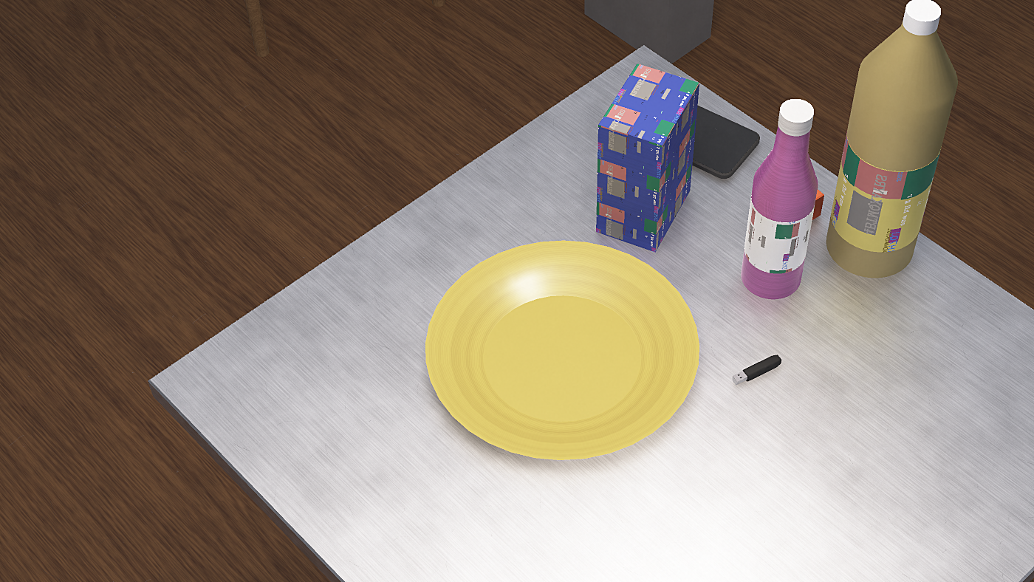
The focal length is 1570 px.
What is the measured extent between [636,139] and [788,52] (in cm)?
173.4

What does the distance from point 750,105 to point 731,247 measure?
4.910 ft

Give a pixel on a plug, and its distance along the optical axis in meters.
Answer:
[757, 369], 1.491 meters

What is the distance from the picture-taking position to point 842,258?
1.571 meters

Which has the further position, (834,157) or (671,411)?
(834,157)

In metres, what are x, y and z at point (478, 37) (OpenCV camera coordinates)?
(-0.077, -0.515, 3.187)

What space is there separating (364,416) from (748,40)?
1892mm

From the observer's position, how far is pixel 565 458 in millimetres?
1418

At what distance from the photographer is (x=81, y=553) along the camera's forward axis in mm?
2459

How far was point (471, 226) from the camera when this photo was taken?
5.341ft

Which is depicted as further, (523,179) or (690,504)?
(523,179)

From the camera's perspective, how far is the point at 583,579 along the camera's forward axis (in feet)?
4.486

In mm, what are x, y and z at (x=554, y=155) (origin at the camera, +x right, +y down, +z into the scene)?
(40, -146, 1689)

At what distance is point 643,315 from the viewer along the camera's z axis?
153.7 centimetres

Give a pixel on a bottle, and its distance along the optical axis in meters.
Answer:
[892,147], 1.428 meters

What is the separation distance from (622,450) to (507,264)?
23.6 centimetres

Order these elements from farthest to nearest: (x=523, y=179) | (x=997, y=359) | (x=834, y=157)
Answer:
(x=834, y=157) → (x=523, y=179) → (x=997, y=359)

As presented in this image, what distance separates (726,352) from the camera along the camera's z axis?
4.978 feet

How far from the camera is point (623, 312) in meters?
1.545
